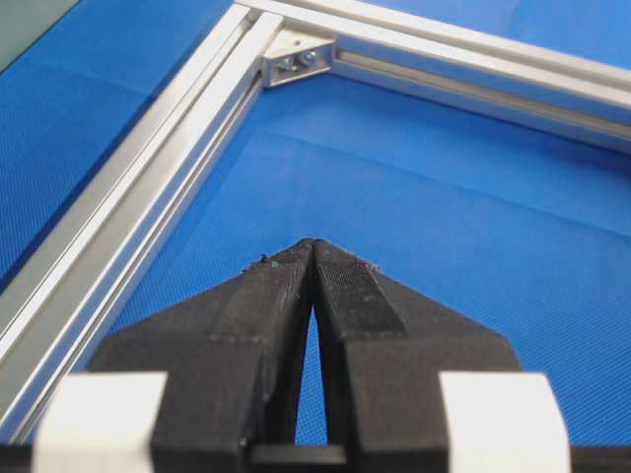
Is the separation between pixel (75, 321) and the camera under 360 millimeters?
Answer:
Yes
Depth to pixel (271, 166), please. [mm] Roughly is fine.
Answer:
Approx. 300 millimeters
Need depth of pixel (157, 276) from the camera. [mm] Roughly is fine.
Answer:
Approx. 258 millimeters
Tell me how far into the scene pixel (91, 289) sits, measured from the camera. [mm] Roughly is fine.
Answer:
Approx. 224 millimeters
